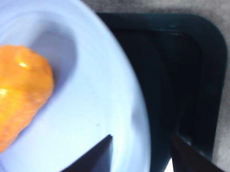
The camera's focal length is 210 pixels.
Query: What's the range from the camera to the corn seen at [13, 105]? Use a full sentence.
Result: Seen from the camera, the corn seen at [13, 105] lies at a depth of 13.4cm.
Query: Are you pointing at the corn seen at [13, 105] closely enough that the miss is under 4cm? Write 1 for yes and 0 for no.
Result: 0
